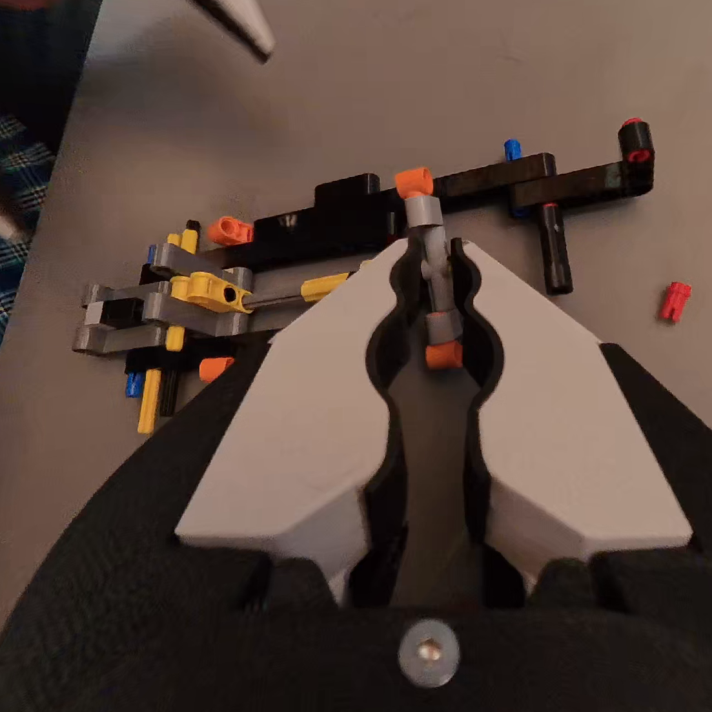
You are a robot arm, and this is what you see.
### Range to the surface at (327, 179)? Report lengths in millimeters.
180 millimeters.

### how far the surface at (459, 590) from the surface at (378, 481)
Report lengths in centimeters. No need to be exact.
9 centimeters.

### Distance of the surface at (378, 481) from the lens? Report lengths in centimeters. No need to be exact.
7 centimeters.

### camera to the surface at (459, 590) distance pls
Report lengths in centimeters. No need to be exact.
15 centimeters.

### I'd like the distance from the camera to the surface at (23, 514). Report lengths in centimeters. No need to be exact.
22 centimeters.

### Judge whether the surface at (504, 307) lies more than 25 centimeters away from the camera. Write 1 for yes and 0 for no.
0

